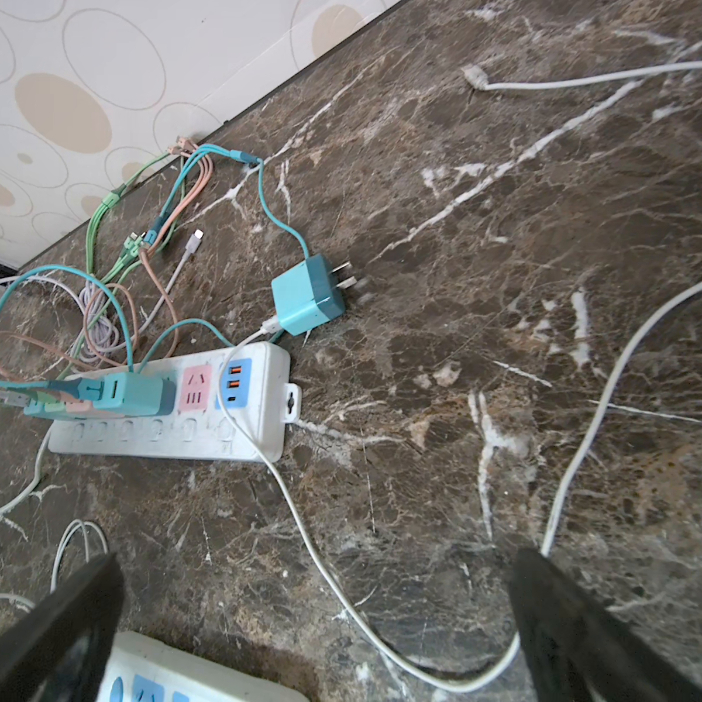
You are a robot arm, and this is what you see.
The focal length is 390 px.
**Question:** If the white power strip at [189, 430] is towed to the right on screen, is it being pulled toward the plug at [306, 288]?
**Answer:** yes

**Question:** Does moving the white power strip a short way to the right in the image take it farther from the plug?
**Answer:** no

